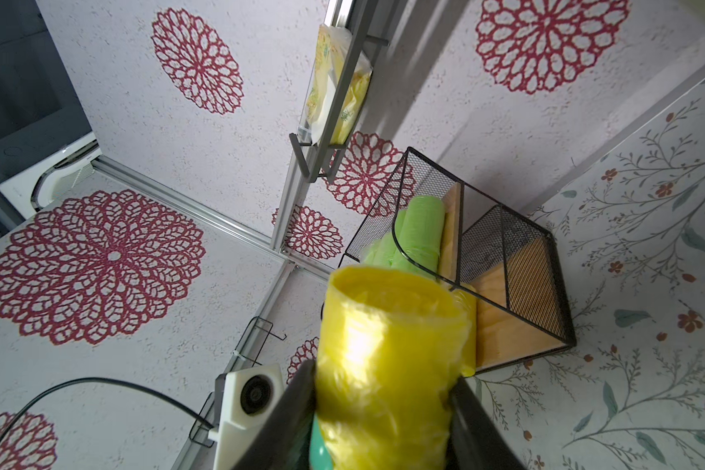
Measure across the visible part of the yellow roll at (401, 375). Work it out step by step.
Real size ≈ 3.9 cm
Edge pixels: (316, 364), (454, 382)
Apparent size = √((454 − 316)² + (382 − 364)²) = 139 px
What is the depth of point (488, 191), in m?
0.56
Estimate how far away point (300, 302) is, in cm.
81.5
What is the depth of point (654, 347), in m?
0.25
